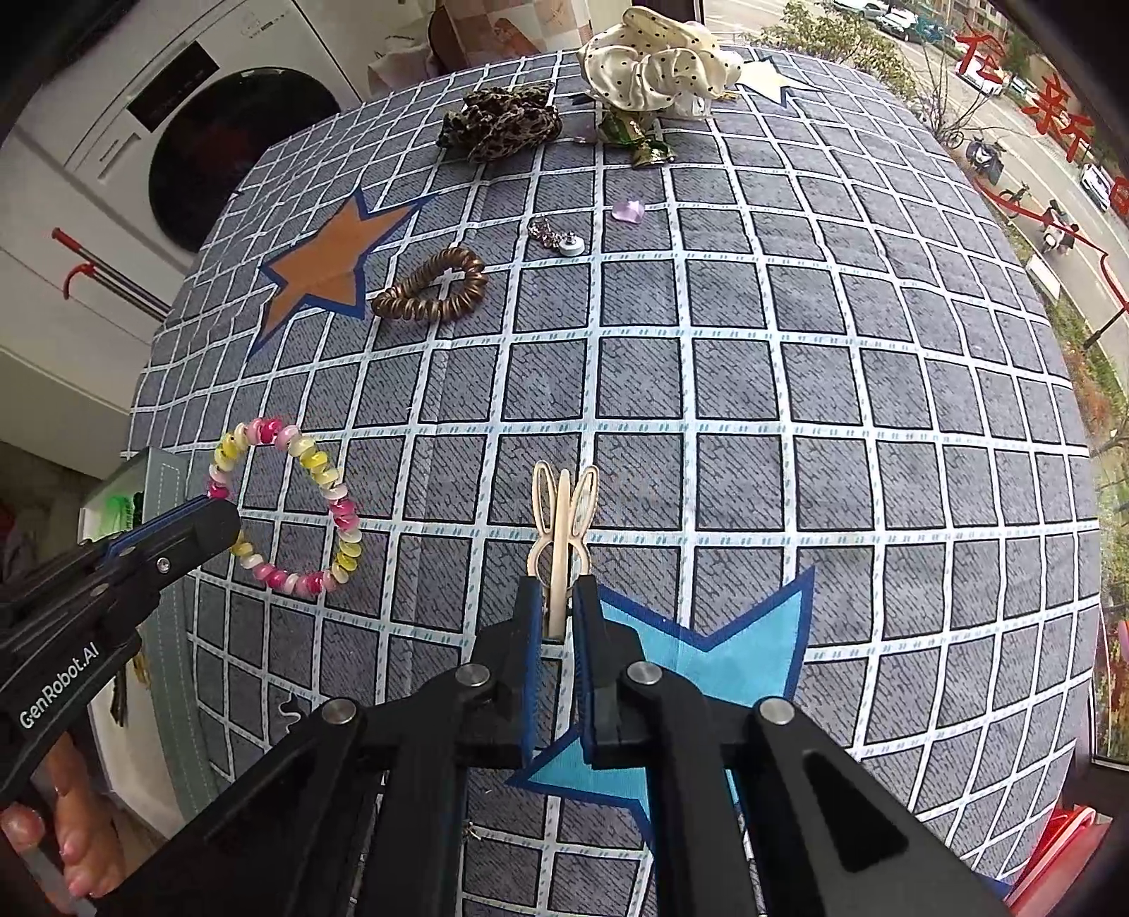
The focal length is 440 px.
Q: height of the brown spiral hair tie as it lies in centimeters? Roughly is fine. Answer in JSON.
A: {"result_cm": 2}
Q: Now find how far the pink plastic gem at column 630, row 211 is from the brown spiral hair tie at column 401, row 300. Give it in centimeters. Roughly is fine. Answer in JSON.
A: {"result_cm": 13}
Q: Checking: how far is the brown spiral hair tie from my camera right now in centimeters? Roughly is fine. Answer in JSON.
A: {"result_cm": 19}
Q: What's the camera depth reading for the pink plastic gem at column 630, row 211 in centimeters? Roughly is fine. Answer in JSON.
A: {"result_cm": 19}
